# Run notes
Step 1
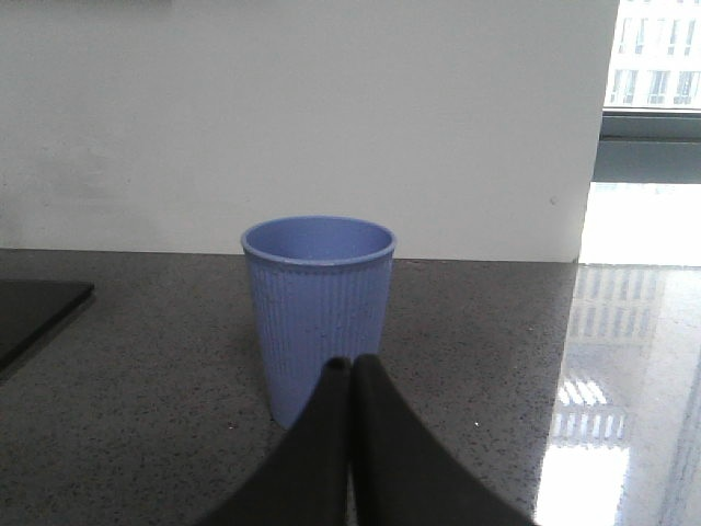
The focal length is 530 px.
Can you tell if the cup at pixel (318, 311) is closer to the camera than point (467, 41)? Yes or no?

Yes.

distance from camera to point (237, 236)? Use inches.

22.3 in.

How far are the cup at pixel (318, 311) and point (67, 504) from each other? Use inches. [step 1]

5.7 in.

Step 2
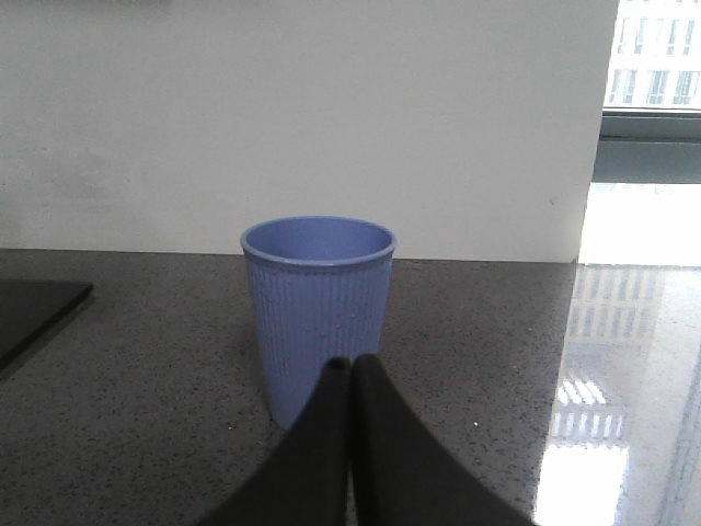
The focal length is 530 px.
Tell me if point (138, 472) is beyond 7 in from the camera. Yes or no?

Yes.

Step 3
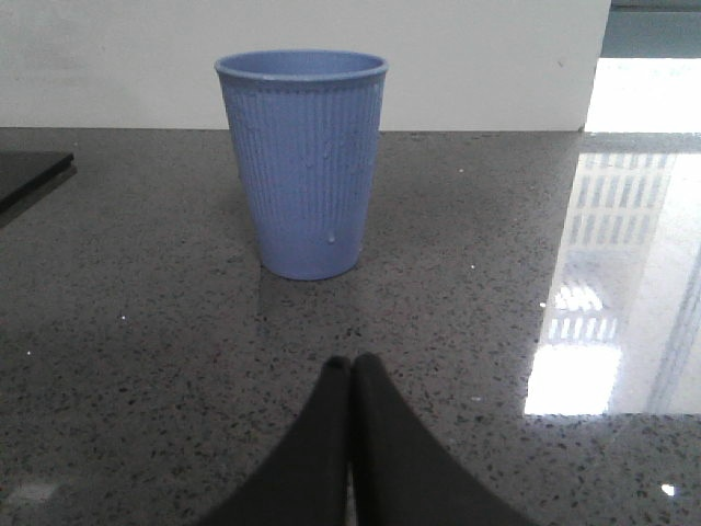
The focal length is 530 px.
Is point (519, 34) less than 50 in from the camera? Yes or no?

Yes.

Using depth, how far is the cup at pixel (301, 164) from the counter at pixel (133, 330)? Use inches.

4.3 in.

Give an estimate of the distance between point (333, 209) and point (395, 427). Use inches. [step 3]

6.7 in.

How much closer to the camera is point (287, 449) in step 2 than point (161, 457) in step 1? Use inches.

7.9 in.

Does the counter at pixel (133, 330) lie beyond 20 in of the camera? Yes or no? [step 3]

No.

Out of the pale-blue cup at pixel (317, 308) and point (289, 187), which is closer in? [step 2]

The pale-blue cup at pixel (317, 308).

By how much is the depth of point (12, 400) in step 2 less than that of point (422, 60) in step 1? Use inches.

7.3 in.

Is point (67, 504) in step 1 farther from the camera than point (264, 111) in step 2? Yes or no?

No.

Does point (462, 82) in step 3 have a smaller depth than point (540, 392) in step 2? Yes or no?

No.

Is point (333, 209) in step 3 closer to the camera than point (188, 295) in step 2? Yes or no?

Yes.

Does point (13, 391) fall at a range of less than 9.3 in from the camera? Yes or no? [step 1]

No.

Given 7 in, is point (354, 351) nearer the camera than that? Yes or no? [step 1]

No.

